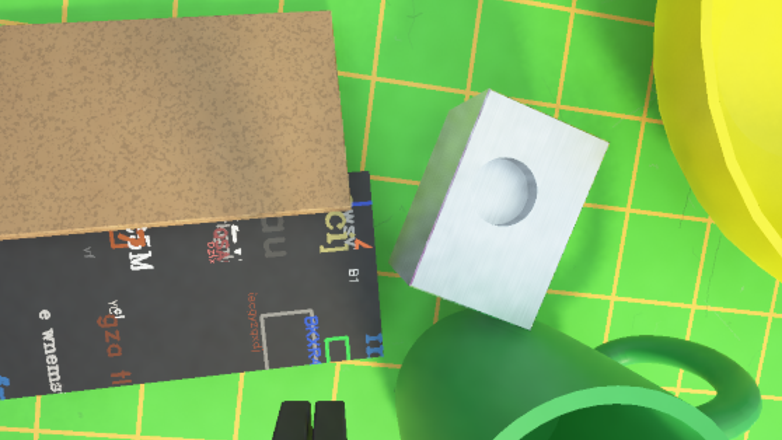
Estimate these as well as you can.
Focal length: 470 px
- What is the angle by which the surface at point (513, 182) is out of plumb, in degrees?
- 90 deg.
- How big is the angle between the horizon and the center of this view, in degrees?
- 80 deg.
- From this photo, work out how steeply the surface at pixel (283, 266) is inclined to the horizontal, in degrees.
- 0 deg.
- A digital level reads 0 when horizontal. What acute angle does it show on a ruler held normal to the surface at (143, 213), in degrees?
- 74 deg.
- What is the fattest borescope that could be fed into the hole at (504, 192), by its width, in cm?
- 2.1cm.
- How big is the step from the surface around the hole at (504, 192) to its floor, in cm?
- 0.6cm.
